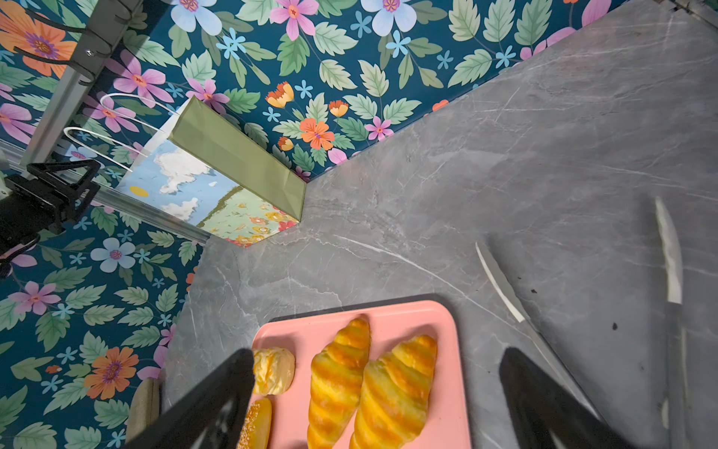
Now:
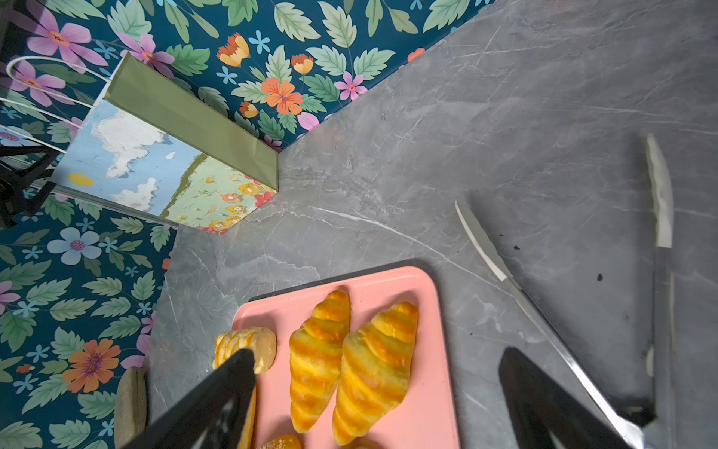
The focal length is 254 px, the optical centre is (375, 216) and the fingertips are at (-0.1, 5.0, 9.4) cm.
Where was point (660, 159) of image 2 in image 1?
[668, 220]
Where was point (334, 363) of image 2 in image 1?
[354, 390]
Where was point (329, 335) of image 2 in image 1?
[350, 361]
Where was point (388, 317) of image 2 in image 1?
[409, 348]
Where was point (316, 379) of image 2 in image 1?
[335, 404]
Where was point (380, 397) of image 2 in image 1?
[399, 427]
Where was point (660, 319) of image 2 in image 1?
[673, 372]
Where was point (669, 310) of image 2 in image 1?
[681, 364]
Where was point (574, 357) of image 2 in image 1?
[590, 402]
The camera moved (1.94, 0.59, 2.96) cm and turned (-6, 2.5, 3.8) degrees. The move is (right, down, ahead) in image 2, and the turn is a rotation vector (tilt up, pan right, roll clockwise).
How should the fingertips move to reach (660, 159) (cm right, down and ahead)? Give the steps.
Same point in image 1: (668, 220)
Lens distortion: small
Corrected for the turn = (668, 220) rotated by (6, -2.5, -3.8) degrees = (644, 175)
Shift in x = 644 - 660 = -16 px
Pixels from centre = 644 - 375 = 269 px
Depth = (focal length * move right - pixels from centre * move ahead) / shift = (254 * 1.94 - 269 * 2.96) / (-16) = (492.76 - 796.24) / (-16) = -303.48 / (-16) = 19.0 cm
Right of the camera: about 21.5 cm
Down from the camera: about -4.0 cm
From the fingertips = (right, down, depth) - fingertips = (21.5, -4.0, 19.0) - (-0.1, 5.0, 9.4) = (21.6, -9.0, 9.6) cm
Between the fingers? no
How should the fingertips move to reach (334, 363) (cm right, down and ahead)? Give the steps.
Same point in image 1: (354, 390)
Lens distortion: small, but non-square pixels can throw off triangulation
Estimated depth: about 28.7 cm
Right of the camera: about -4.6 cm
Down from the camera: about 15.7 cm
From the fingertips = (right, down, depth) - fingertips = (-4.6, 15.7, 28.7) - (-0.1, 5.0, 9.4) = (-4.5, 10.7, 19.3) cm
Between the fingers? no
